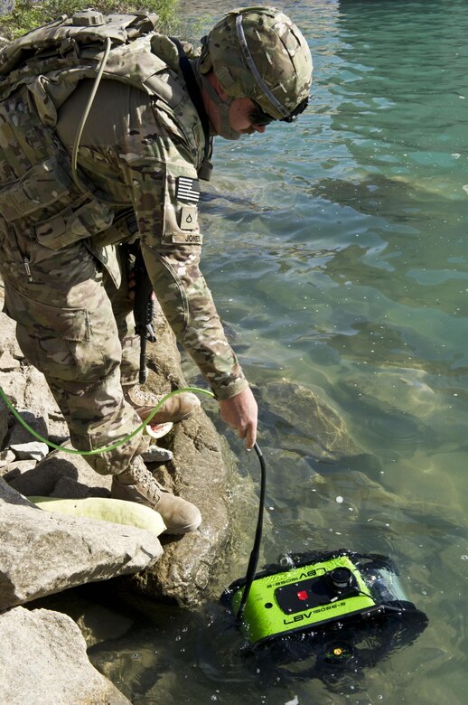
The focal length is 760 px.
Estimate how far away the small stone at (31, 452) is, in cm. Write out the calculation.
Opposite edges: (9, 447), (49, 451)
Real span ≈ 22.3 cm
Apparent span = √((49 − 9)² + (451 − 447)²) = 40 px
Distance from the camera = focal length × real span / apparent span = 760 × 22.3 / 40 = 423.7 cm
